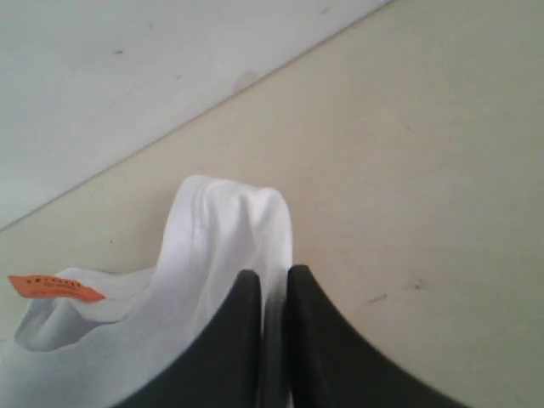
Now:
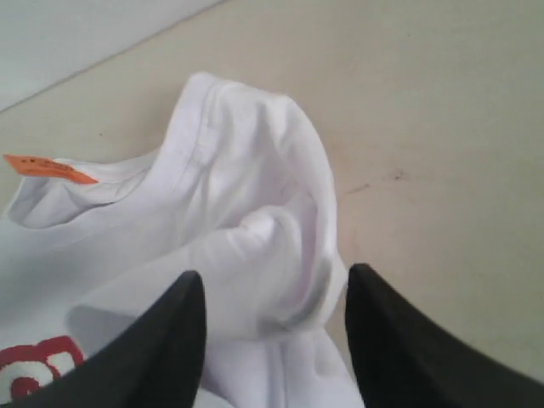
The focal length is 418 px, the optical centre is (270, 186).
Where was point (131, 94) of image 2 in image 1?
[138, 201]
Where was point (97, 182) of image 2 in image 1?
[104, 297]
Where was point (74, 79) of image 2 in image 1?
[85, 188]
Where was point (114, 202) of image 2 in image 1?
[120, 320]
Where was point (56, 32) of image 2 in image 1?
[64, 150]
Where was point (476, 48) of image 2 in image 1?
[481, 145]
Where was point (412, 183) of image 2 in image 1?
[435, 292]
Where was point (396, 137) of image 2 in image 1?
[410, 241]
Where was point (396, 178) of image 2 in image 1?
[416, 286]
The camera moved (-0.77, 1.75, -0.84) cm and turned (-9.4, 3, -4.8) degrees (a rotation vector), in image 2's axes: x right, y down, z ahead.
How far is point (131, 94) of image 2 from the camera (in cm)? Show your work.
Match in image 1: (138, 201)
Lens distortion: small
Without the rotation = (138, 201) rotated by (9.4, -3, 4.8) degrees = (114, 119)
Disparity in y = 119 - 94 = 25 px
Pixels from centre = 119 - 186 = -67 px
Depth = (focal length * move down - pixels from centre * move ahead) / disparity = (418 * 1.75 - (-67) * (-0.84)) / 25 = (731.5 - 56.28) / 25 = 675.22 / 25 = 27.0 cm
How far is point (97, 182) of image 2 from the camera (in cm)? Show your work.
Match in image 1: (104, 297)
Lens distortion: small
Without the rotation = (104, 297) rotated by (9.4, -3, 4.8) degrees = (77, 213)
Disparity in y = 213 - 182 = 31 px
Pixels from centre = 213 - 186 = 27 px
Depth = (focal length * move down - pixels from centre * move ahead) / disparity = (418 * 1.75 - 27 * (-0.84)) / 31 = (731.5 - (-22.68)) / 31 = 754.18 / 31 = 24.3 cm
